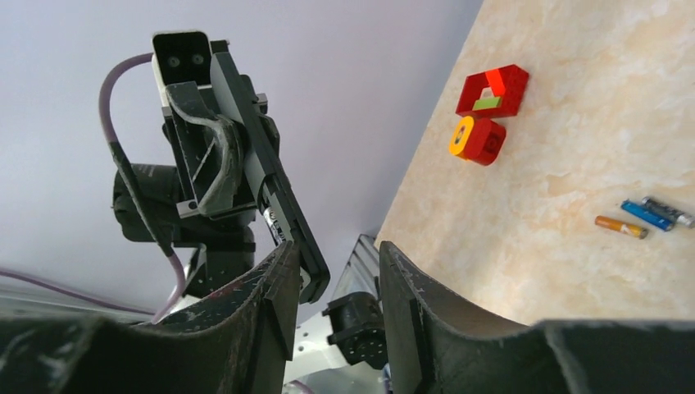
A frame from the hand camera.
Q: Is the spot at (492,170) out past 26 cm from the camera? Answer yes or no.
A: yes
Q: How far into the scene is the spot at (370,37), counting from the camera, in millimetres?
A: 668 mm, roughly.
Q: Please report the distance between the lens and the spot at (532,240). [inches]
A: Around 16.6 in.
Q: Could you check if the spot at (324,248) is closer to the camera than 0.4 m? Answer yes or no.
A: no
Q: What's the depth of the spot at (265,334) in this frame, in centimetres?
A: Its depth is about 8.0 cm.
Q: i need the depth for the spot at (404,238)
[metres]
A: 0.653 m or so.
